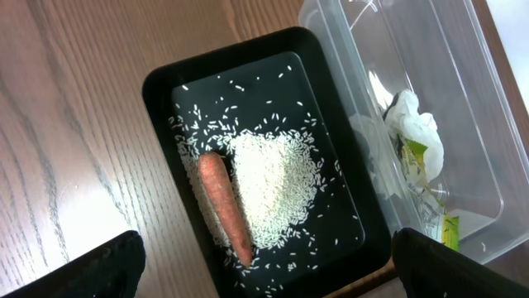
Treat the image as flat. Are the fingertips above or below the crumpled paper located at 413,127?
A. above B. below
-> B. below
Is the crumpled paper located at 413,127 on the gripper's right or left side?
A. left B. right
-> B. right
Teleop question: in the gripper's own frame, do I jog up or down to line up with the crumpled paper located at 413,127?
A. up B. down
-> B. down
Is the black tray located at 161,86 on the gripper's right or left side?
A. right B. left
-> B. left
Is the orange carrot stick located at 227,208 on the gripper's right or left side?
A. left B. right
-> A. left
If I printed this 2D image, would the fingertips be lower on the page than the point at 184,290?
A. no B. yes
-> A. no
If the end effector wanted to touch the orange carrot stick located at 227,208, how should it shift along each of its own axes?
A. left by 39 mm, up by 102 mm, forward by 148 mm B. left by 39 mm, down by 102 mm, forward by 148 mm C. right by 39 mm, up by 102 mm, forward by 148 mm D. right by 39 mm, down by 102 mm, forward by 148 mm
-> B. left by 39 mm, down by 102 mm, forward by 148 mm
